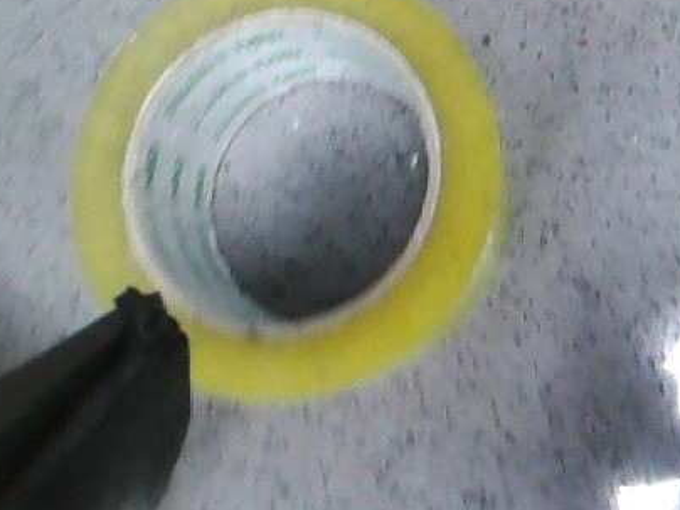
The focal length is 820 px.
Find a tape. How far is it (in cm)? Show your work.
Position in the image: (270, 27)
Edge pixels: (76, 222), (498, 138)
Apparent size = sqrt((498 - 76)^2 + (222 - 138)^2) = 430 px
Physical size ≈ 10.9 cm
Distance from the camera = focal length * physical size / apparent size = 820 * 10.9 / 430 = 20.8 cm
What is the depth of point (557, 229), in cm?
24.3
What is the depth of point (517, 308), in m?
0.240
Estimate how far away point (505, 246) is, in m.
0.244
